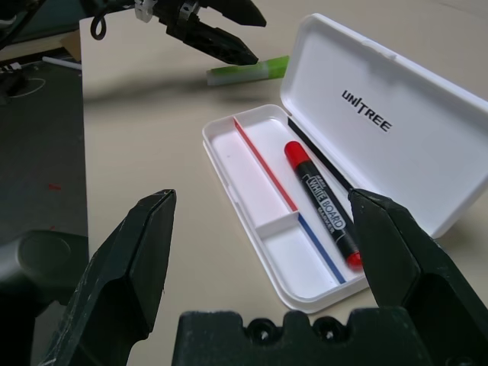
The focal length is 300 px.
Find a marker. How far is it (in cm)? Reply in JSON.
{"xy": [336, 220], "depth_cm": 20.2}
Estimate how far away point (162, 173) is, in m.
0.269
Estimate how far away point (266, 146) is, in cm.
27.7
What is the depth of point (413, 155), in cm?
18.6
